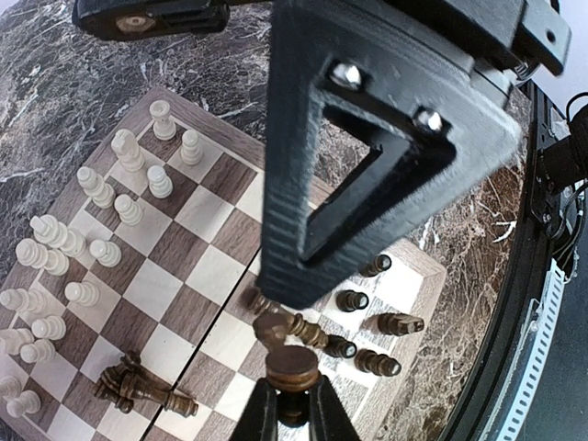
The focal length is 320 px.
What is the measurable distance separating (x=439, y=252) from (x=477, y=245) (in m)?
0.06

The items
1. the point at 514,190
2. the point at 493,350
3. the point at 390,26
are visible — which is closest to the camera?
the point at 390,26

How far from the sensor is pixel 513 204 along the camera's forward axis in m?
0.31

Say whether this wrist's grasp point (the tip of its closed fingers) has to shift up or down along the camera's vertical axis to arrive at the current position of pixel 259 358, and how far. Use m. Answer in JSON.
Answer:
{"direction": "down", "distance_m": 0.034}

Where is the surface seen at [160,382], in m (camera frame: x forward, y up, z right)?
(0.170, -0.101, -0.079)

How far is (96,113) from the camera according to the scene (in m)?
0.23

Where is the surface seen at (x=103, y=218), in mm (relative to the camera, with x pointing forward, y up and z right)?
(191, 2, -124)

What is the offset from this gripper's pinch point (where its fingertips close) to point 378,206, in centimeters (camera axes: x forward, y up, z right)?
(-1.1, 5.8, 2.2)

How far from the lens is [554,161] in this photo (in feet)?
1.02

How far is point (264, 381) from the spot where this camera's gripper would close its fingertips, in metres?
0.01

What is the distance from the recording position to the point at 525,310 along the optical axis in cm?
27.7

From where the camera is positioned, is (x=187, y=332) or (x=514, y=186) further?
(x=514, y=186)

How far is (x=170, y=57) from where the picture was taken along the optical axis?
264mm

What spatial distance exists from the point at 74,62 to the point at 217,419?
34.1cm

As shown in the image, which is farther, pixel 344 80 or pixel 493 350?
pixel 493 350

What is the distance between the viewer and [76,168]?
0.716 ft

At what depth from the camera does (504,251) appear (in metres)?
0.29

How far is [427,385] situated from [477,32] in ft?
0.90

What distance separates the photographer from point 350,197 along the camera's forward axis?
0.400 ft

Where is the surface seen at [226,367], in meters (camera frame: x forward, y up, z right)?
(0.183, -0.092, -0.038)

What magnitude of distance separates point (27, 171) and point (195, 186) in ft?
0.53

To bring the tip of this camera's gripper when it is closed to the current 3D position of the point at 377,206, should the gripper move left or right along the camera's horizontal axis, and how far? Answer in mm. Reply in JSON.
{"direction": "right", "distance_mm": 22}

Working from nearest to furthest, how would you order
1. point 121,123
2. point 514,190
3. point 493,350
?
point 121,123 < point 493,350 < point 514,190

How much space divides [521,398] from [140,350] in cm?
38.0

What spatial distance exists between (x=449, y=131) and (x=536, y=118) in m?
0.51

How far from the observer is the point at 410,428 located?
219 mm

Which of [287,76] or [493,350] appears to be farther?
[493,350]
